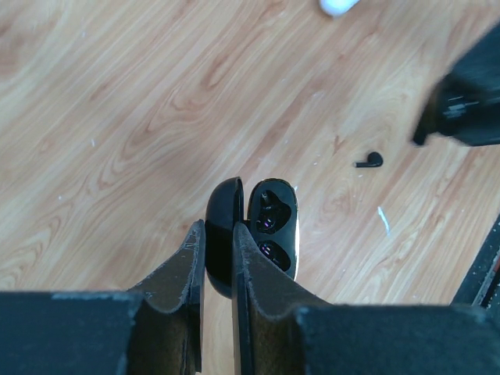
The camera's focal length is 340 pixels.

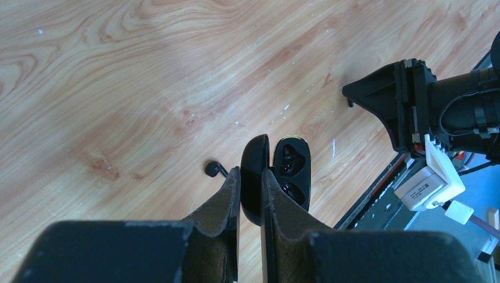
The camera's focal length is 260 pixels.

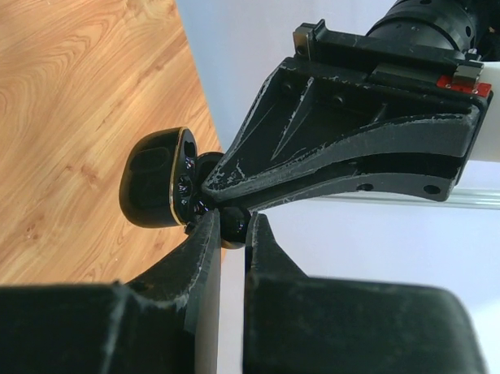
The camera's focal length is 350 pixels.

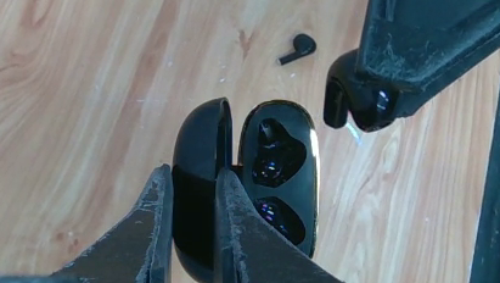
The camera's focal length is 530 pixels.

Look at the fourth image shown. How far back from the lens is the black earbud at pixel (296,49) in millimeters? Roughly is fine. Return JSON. {"estimate_mm": 409}
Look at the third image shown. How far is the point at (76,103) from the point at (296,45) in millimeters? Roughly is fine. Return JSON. {"estimate_mm": 285}
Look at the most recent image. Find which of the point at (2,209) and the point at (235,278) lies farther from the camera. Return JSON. {"estimate": "point at (2,209)"}
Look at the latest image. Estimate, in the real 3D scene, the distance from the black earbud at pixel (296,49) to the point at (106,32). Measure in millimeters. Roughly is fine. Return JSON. {"estimate_mm": 146}
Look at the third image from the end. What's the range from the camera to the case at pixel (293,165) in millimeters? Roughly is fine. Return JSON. {"estimate_mm": 153}
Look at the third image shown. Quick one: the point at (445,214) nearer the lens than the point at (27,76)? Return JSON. {"estimate": false}
